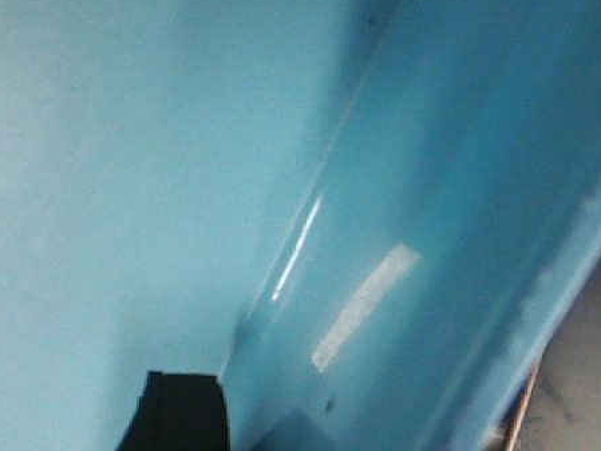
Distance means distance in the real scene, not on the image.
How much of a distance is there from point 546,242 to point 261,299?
0.094m

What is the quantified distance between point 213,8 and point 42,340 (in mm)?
84

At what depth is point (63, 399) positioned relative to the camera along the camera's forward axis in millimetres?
155

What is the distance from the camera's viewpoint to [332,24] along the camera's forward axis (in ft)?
0.455

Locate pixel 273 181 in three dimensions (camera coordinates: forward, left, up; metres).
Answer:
(0.148, 0.006, 0.010)

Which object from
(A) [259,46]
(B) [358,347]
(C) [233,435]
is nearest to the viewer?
(B) [358,347]

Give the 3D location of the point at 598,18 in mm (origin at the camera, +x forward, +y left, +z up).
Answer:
(69, -30, 21)

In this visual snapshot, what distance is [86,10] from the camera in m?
0.128

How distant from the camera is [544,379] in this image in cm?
20.4

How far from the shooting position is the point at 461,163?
8.1 centimetres

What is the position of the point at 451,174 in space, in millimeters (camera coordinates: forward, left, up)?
(83, -19, 6)

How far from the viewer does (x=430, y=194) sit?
0.284ft

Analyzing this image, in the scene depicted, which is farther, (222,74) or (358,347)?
(222,74)

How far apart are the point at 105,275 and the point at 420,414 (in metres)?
0.102

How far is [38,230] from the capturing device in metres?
0.143

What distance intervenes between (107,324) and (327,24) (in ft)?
0.274

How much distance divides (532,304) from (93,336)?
11.7cm

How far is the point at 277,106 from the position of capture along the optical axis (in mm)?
144

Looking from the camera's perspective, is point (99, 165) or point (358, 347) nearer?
point (358, 347)

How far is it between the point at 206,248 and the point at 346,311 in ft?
0.205

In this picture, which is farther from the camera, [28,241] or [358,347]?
[28,241]

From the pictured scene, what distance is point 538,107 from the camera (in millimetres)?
71

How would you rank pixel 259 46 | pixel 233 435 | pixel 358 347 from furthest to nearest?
pixel 259 46 → pixel 233 435 → pixel 358 347
